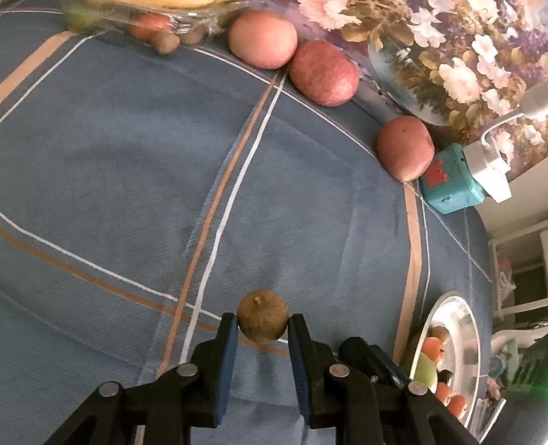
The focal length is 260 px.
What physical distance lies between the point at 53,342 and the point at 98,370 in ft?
0.10

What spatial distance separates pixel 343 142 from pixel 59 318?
0.29m

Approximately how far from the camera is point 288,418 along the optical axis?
14.2 cm

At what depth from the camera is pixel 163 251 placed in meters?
0.14

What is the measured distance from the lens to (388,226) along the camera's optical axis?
0.836 feet

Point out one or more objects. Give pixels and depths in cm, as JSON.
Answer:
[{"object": "small brown fruit", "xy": [262, 321], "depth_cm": 11.2}]

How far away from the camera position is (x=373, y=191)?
0.856ft

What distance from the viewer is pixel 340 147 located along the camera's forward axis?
259mm

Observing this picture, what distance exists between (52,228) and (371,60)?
367 millimetres

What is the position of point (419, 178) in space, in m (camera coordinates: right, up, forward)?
(0.227, 0.074, 0.359)

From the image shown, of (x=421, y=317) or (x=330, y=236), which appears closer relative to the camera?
(x=330, y=236)

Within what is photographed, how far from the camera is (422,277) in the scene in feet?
0.86

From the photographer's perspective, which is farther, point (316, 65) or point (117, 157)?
point (316, 65)

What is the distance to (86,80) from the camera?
0.15 m

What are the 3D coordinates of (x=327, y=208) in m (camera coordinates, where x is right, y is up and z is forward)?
(0.046, 0.013, 0.218)

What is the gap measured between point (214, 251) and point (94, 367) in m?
0.10

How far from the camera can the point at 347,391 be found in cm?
6.1

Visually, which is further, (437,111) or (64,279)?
(437,111)
